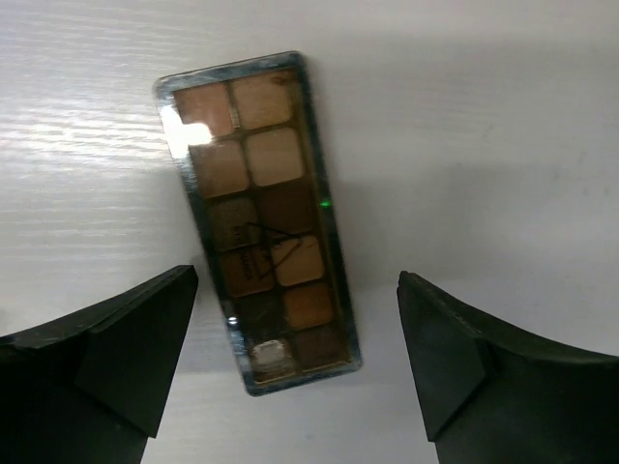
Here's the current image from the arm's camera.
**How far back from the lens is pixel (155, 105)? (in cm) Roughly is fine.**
13

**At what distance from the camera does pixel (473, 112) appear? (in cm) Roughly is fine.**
15

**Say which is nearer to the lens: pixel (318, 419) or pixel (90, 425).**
pixel (90, 425)

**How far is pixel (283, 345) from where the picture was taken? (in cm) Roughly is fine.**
16

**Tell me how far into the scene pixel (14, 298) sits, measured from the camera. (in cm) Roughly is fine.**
15

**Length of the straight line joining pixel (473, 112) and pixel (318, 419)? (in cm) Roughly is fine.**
15

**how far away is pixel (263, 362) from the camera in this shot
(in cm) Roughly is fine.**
16

